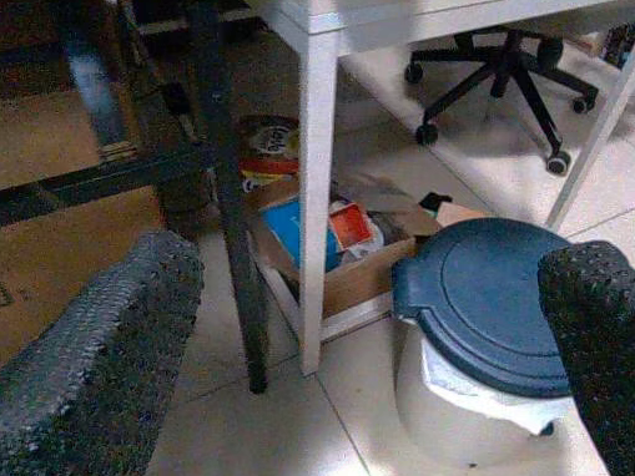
(1) Which is nearer to us in this shot, point (277,459) or point (94,121)?
Solution: Point (94,121).
(2) From point (212,165), how far is point (316,475)? A rough figure will do.
Solution: About 52 cm.
(3) distance from point (94,121) to point (437,161)? A rough figure will do.
Solution: About 99 cm.
(4) Is point (316,475) or is point (382,218) the farther one from the camera?
Solution: Point (382,218).
(5) Which is nearer in depth, point (437,161) or point (212,165)?
Solution: Point (212,165).
(6) What's the distance from my viewpoint to point (421,127)? A rough figure will do.
Solution: About 133 cm.
